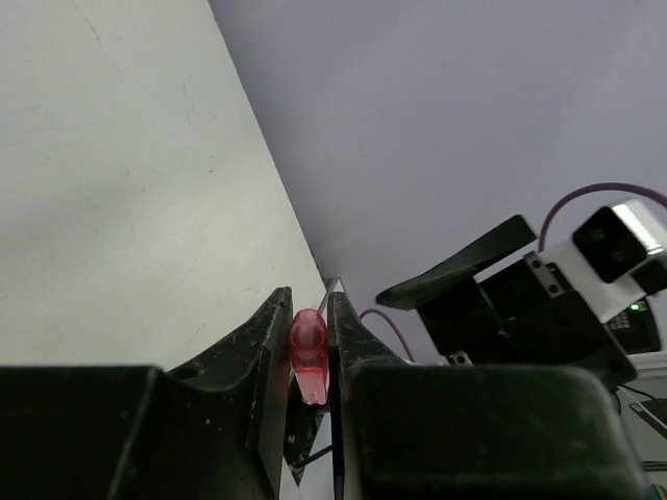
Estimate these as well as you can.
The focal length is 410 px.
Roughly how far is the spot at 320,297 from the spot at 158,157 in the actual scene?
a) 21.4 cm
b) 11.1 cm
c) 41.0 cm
c
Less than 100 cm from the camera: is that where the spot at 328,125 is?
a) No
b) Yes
b
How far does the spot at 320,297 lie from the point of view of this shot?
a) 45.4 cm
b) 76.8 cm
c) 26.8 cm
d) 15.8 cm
b
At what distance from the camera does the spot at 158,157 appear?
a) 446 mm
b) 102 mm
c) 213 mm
a
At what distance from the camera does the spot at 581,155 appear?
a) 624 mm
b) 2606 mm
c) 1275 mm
a
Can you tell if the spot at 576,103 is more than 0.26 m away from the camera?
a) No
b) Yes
b
